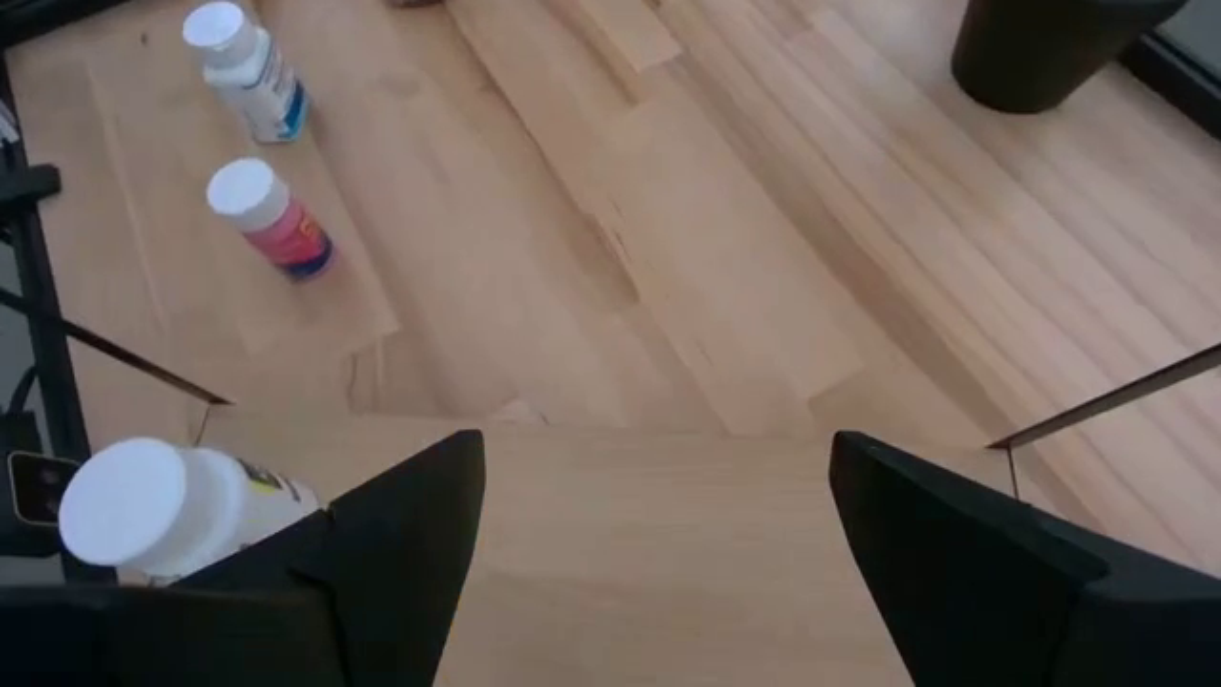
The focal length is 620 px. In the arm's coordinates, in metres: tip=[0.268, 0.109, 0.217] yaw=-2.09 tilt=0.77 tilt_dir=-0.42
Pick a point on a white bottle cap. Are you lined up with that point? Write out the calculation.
White bottle cap: pixel (124, 497)
Spot straight below the gripper: (666, 551)
Offset right in the picture ≈ -0.186 m
Offset up in the picture ≈ 0.009 m
Picture right, in the arm's axes = (cos(yaw), sin(yaw)) = (cos(-2.09), sin(-2.09)) = (-0.496, -0.868)
Picture up, in the arm's axes = (-sin(yaw), cos(yaw)) = (0.868, -0.496)
Move = offset right × picture right + offset up × picture up = -0.186 × (-0.496, -0.868) + 0.009 × (0.868, -0.496) = (0.100, 0.157) m
Target = tip + move = (0.268, 0.109) + (0.100, 0.157) = (0.368, 0.266) m
Distance to move = √(0.100² + 0.157²) = 0.186 m
Lined up (within 0.02 m)? 0.186 ≥ 0.02, so no
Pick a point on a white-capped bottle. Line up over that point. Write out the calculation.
White-capped bottle: pixel (248, 73)
Spot straight below the gripper: (666, 551)
Offset right in the picture ≈ -0.260 m
Offset up in the picture ≈ 0.294 m
Picture right, in the arm's axes = (cos(yaw), sin(yaw)) = (cos(-2.09), sin(-2.09)) = (-0.496, -0.868)
Picture up, in the arm's axes = (-sin(yaw), cos(yaw)) = (0.868, -0.496)
Move = offset right × picture right + offset up × picture up = -0.260 × (-0.496, -0.868) + 0.294 × (0.868, -0.496) = (0.384, 0.080) m
Target = tip + move = (0.268, 0.109) + (0.384, 0.080) = (0.652, 0.189) m
Distance to move = √(0.384² + 0.080²) = 0.392 m
Lined up before moving (within 0.02 m)? 0.392 ≥ 0.02, so no
